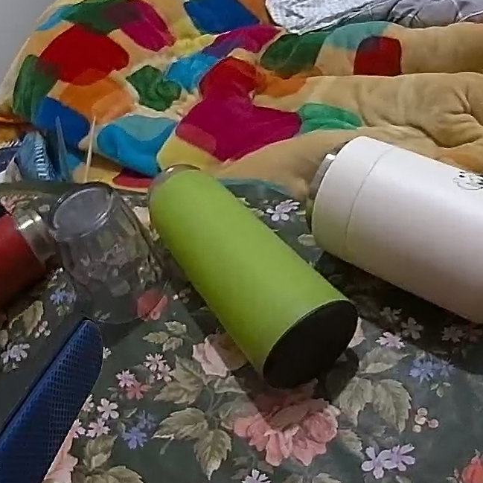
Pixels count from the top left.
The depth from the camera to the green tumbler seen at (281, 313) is 0.228 metres.
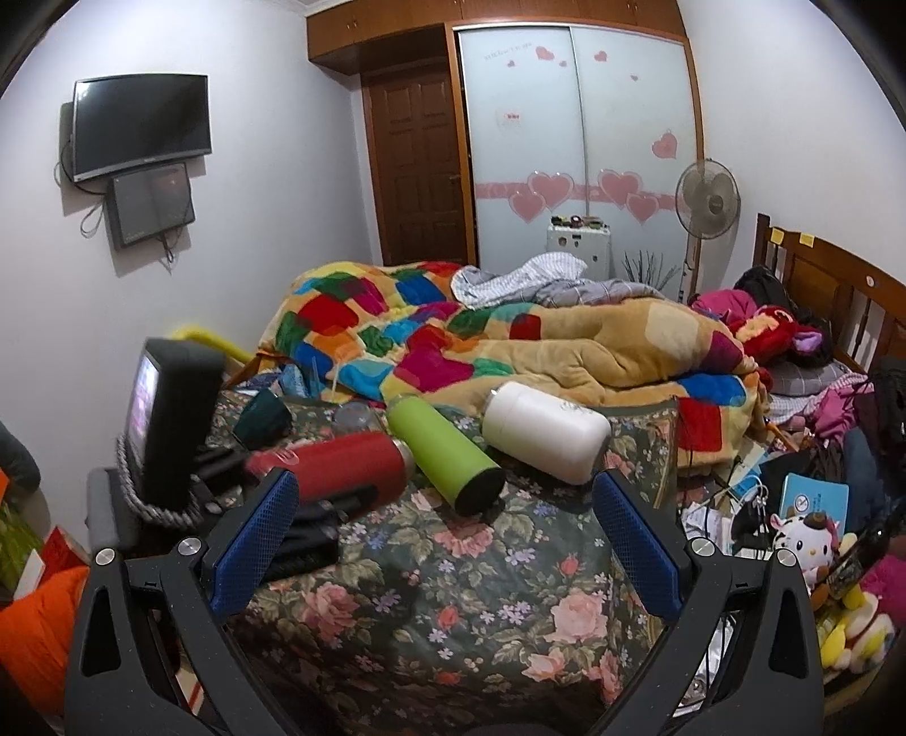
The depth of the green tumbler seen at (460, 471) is 0.334 metres.
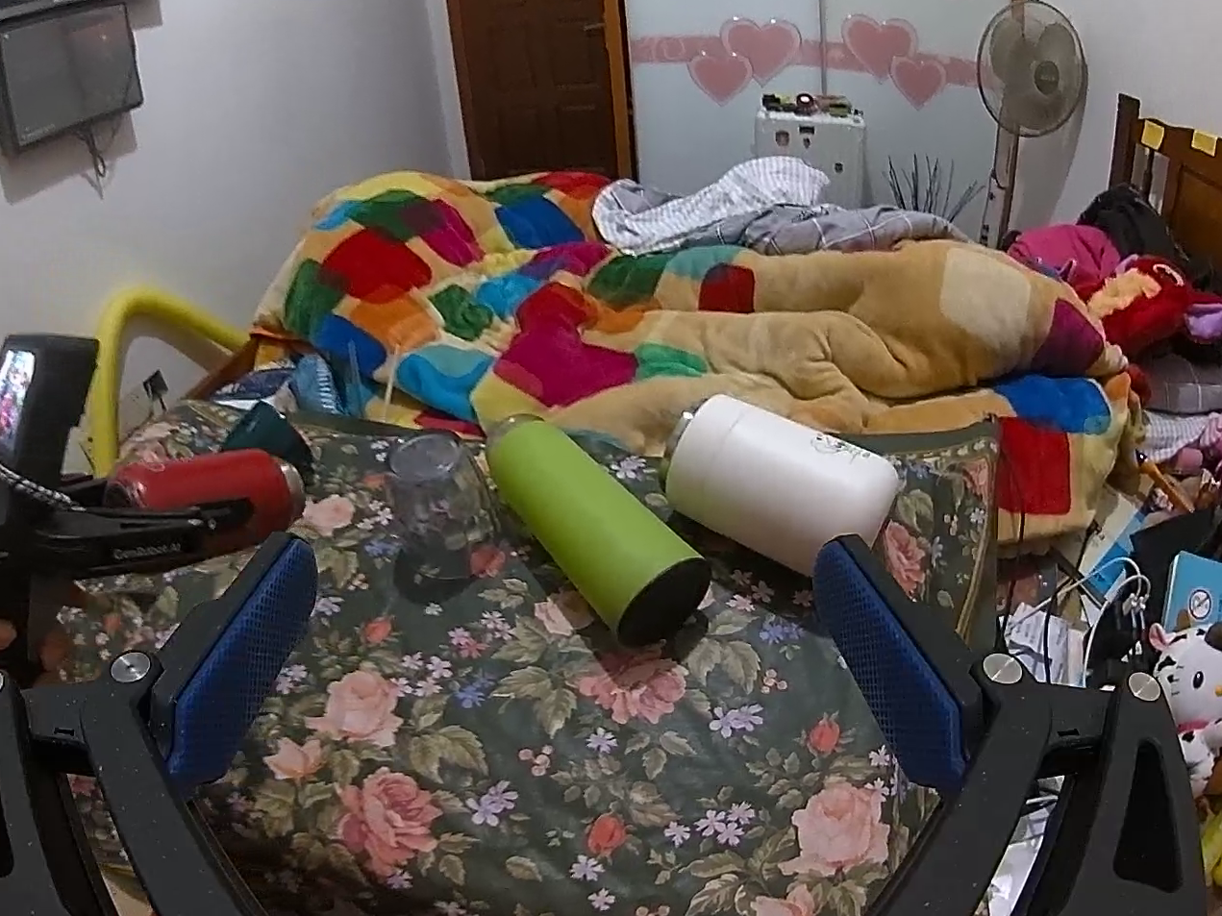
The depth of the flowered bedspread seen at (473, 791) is 0.254 metres.
